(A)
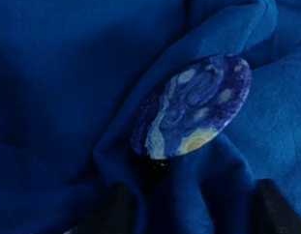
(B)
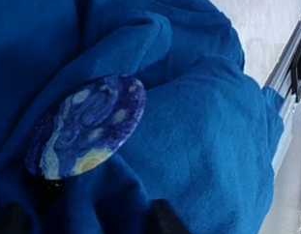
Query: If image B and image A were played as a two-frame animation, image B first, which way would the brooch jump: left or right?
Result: Right
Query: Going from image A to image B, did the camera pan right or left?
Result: Right
